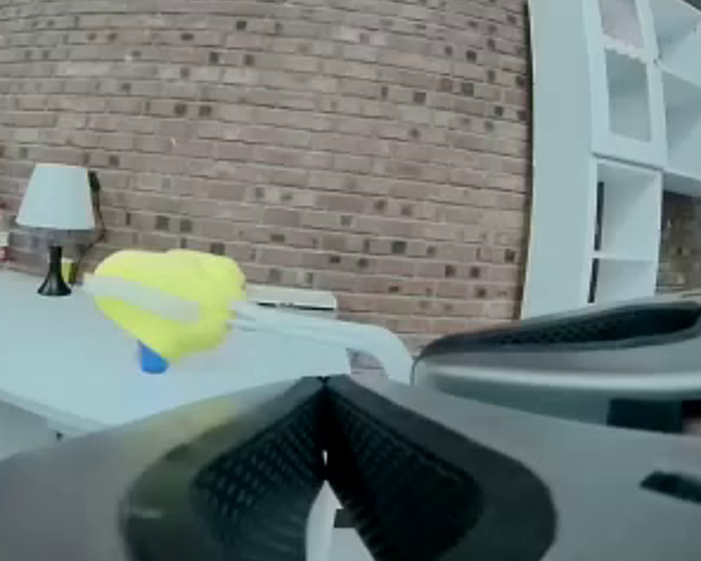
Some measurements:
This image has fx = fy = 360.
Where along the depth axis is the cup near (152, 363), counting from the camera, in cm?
57.6 cm
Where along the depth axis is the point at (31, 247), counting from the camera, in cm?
91.2 cm
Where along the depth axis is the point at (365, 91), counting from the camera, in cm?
98.2 cm
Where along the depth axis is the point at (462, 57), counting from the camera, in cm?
100.7 cm
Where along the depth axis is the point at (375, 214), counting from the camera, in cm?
105.6 cm
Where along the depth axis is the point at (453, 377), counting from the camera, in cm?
10.9 cm
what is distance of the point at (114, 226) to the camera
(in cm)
94.5 cm
